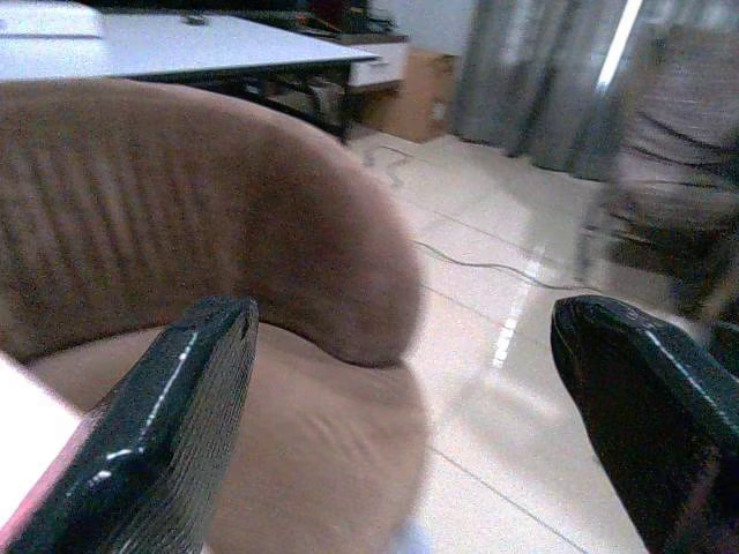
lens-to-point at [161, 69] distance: 35 inches
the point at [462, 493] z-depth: 38 inches
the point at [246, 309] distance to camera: 4 inches
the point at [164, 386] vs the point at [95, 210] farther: The point at [95, 210]
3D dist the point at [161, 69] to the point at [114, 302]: 18 inches
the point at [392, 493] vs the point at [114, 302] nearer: The point at [392, 493]
